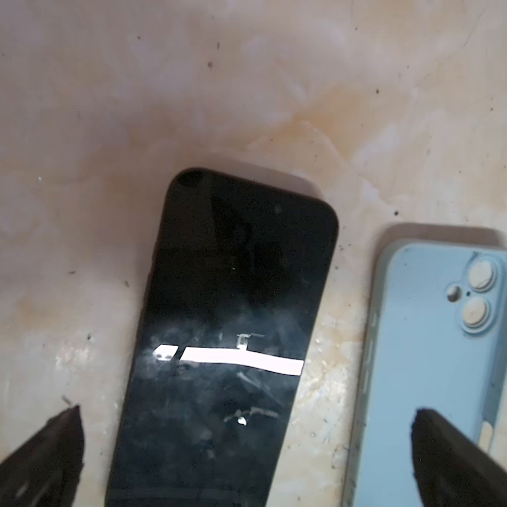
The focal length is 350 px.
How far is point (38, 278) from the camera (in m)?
0.133
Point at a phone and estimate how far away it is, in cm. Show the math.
Position in the image: (227, 345)
Edge pixels: (134, 341), (300, 376)
Apparent size = √((300 - 134)² + (376 - 341)²) = 170 px
Actual size ≈ 7.3 cm
Depth = focal length × actual size / apparent size = 350 × 7.3 / 170 = 15.0 cm
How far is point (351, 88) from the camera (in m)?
0.147
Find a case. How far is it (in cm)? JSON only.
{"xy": [434, 382], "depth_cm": 17.5}
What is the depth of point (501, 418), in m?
0.190
